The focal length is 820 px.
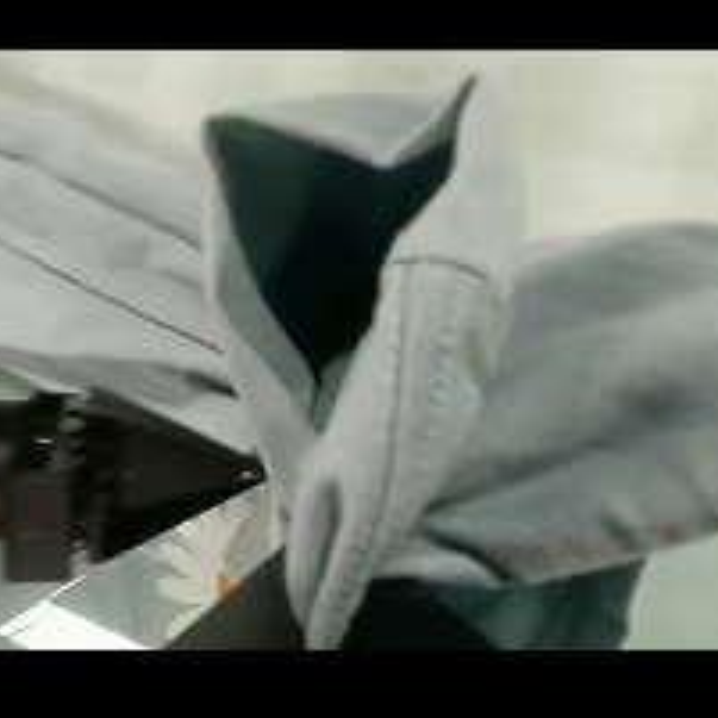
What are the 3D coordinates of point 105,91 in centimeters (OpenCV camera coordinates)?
(-13.9, -14.7, 44.9)

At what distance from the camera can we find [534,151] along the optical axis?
1.198ft

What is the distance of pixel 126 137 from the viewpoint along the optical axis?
0.445 meters

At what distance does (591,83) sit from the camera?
0.355 metres

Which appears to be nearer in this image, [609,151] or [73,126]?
[609,151]

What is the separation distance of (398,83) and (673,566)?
0.246m

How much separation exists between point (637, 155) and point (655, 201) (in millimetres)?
21

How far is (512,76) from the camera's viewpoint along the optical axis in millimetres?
368

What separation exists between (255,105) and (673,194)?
0.202 meters

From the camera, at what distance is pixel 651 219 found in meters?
0.348

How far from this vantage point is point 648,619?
35.3cm

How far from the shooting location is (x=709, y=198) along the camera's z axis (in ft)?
1.114

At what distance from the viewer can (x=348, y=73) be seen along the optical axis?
1.297 ft

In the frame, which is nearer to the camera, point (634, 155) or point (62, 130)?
point (634, 155)

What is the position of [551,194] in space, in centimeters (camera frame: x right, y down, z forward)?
(8.3, -7.1, 36.2)

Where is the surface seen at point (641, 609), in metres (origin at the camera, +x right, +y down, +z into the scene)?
(0.121, 0.107, 0.354)

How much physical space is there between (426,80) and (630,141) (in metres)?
0.095

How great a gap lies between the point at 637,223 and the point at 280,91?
182mm

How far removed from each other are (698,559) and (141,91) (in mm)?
356

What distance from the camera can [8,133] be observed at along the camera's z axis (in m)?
0.471
